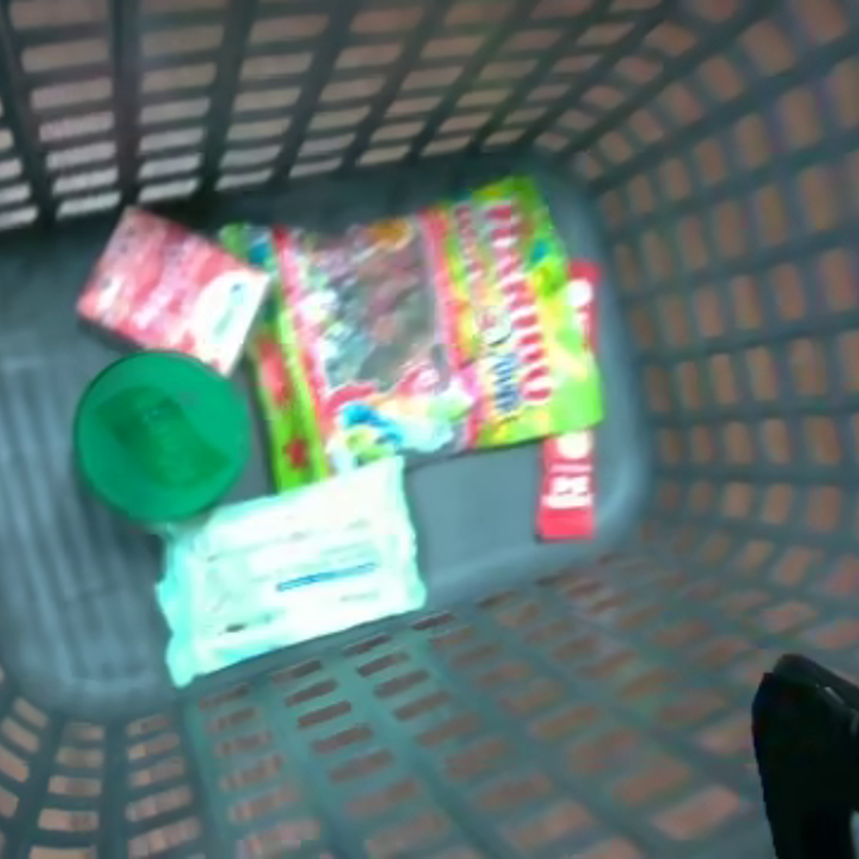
Horizontally, the candy bag at 418,323 is offset from the gripper to the right.
The along-axis distance from the fingertips to the candy bag at 418,323 works out to 30.0 centimetres.
In the photo, the basket at 786,356 is found to the right of the gripper.
